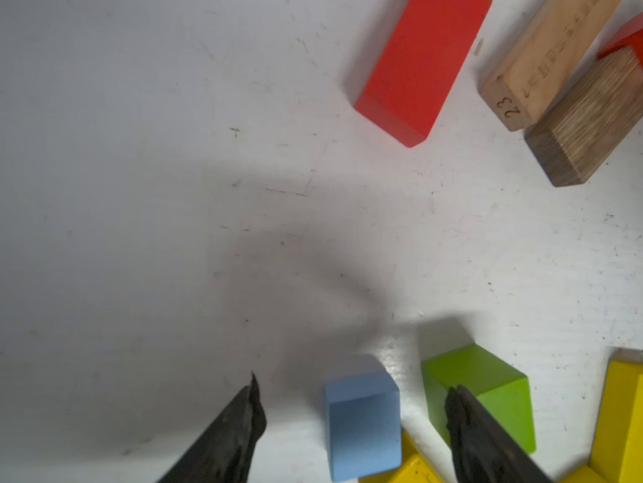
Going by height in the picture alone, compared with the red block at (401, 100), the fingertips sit lower.
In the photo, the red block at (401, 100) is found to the right of the gripper.
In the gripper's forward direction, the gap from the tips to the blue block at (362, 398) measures 7mm.
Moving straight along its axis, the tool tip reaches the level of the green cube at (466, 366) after 20mm.
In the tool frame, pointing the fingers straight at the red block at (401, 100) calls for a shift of 18mm right and 85mm up.
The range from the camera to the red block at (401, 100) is 102mm.
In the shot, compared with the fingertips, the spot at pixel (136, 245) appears higher.
